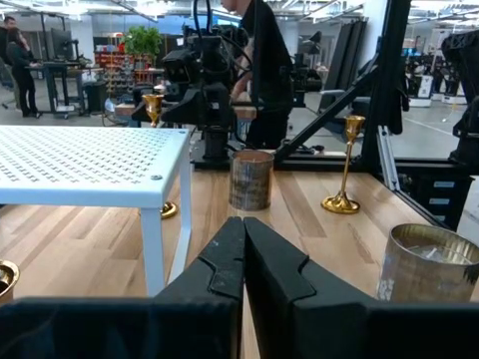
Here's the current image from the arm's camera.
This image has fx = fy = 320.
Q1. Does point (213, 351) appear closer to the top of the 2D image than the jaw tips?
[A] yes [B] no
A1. B

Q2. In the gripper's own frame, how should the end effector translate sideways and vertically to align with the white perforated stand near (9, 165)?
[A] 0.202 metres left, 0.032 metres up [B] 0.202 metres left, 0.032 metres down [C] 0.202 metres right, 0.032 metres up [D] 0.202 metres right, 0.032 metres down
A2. B

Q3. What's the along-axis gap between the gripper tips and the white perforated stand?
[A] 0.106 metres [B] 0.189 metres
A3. B

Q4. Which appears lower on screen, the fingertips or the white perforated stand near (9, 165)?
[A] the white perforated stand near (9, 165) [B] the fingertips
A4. B

